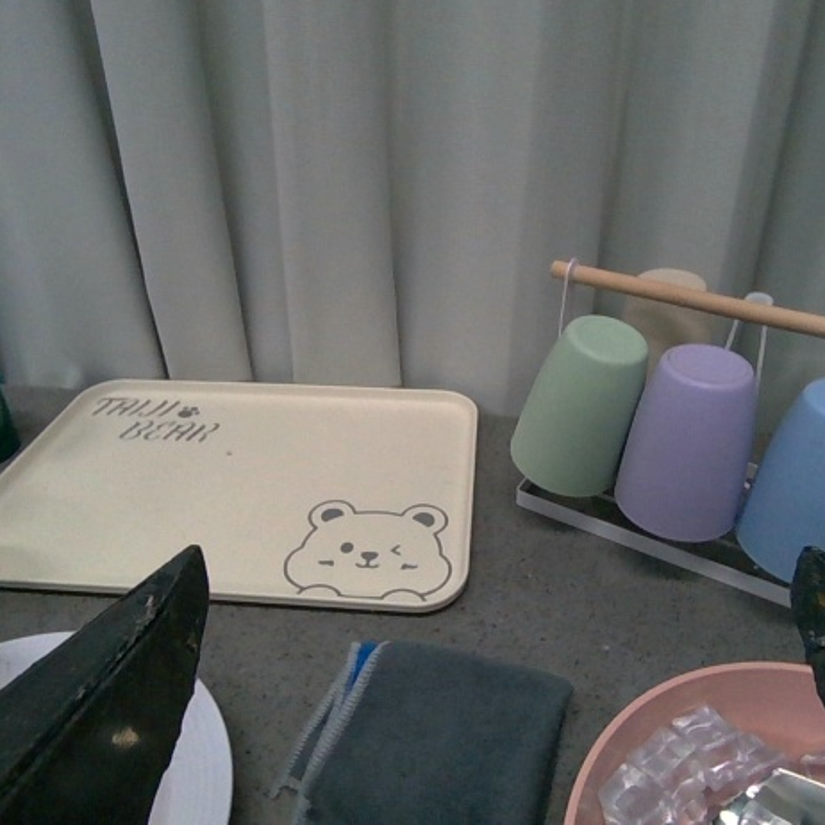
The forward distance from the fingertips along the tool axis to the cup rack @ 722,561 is 28.8 cm.
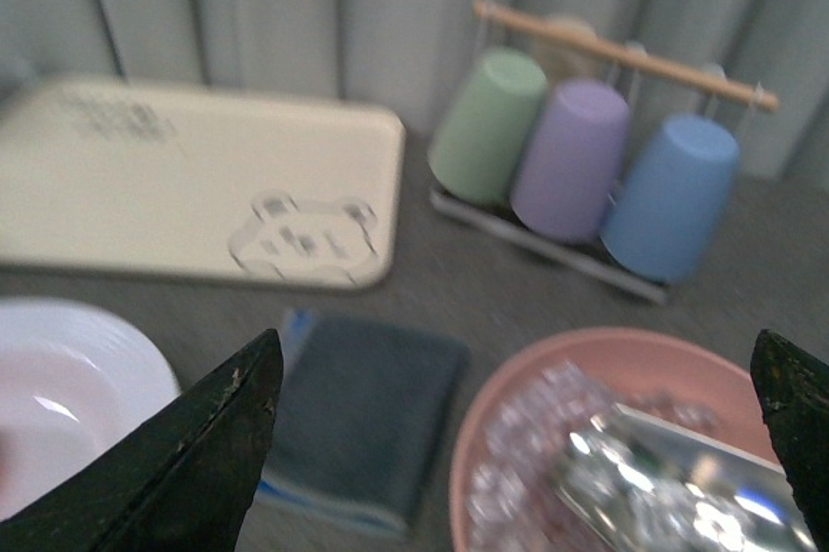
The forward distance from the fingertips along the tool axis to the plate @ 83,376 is 18.2 cm.
